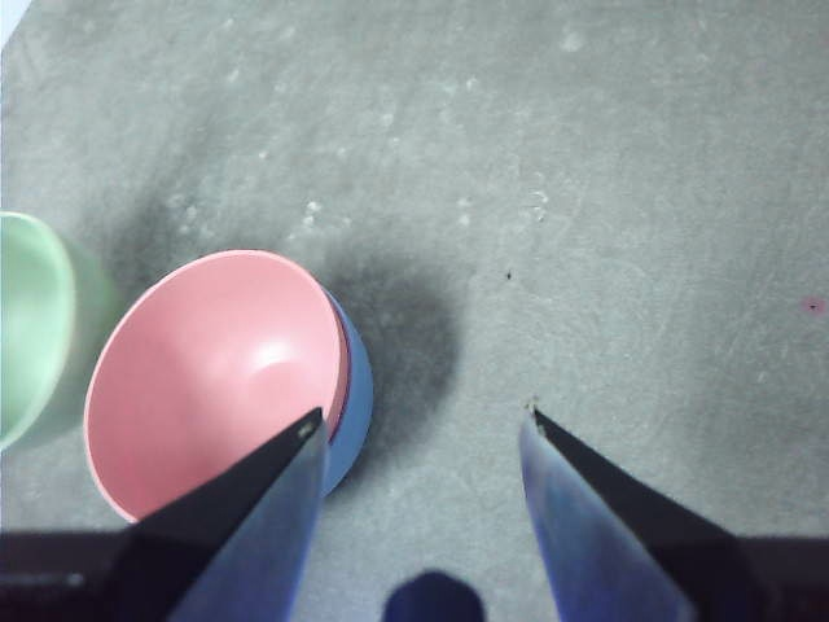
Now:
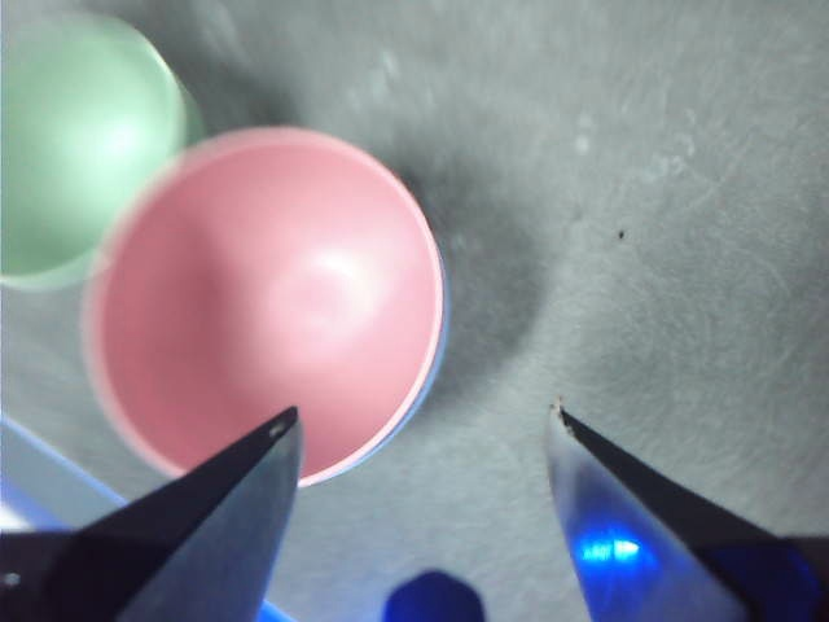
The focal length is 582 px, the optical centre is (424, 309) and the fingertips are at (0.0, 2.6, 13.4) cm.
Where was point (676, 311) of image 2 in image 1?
[565, 321]
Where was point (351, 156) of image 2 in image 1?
[267, 260]
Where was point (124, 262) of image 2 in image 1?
[105, 382]
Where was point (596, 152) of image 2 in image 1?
[476, 222]
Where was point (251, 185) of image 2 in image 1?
[201, 301]
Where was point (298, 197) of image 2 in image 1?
[241, 305]
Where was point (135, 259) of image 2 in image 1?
[114, 379]
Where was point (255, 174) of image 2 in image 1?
[201, 289]
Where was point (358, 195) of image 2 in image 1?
[277, 289]
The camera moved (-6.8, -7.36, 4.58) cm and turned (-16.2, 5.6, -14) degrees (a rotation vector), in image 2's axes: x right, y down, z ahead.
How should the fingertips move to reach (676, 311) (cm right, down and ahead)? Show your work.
Match in image 1: (565, 321)
Lens distortion: small
Without the rotation = (565, 321) rotated by (16.2, -5.6, 14) degrees = (522, 184)
Shift in x = 522 - 676 = -154 px
Pixels from centre = 522 - 424 = 98 px
Depth = (focal length * move right - pixels from centre * move ahead) / shift = (582 * (-6.8) - 98 * 4.58) / (-154) = (-3957.6 - 448.84) / (-154) = -4406.44 / (-154) = 28.6 cm
Right of the camera = (x - centre x) * depth / focal length = (676 - 424) * 28.6 / 582 = 12.4 cm
Down from the camera = (y - centre y) * depth / focal length = (311 - 309) * 28.6 / 582 = 0.1 cm
From the fingertips = (right, down, depth) - fingertips = (12.4, 0.1, 28.6) - (0.0, 2.6, 13.4) = (12.4, -2.5, 15.2) cm
Would the fingertips close on that exact spot? no
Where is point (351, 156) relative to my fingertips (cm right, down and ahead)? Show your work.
Match in image 1: (267, 260)
Lens distortion: small
Without the rotation = (267, 260) rotated by (16.2, -5.6, 14) degrees = (229, 33)
Shift in y = 33 - 156 = -123 px
Pixels from centre = 33 - 309 = -276 px
Depth = (focal length * move down - pixels from centre * move ahead) / shift = (582 * (-7.36) - (-276) * 4.58) / (-123) = (-4283.52 - (-1264.08)) / (-123) = -3019.44 / (-123) = 24.5 cm
Right of the camera = (x - centre x) * depth / focal length = (351 - 424) * 24.5 / 582 = -3.1 cm
Down from the camera = (y - centre y) * depth / focal length = (156 - 309) * 24.5 / 582 = -6.4 cm
From the fingertips = (right, down, depth) - fingertips = (-3.1, -6.4, 24.5) - (0.0, 2.6, 13.4) = (-3.1, -9.0, 11.1) cm
Would the fingertips close on that exact spot? no
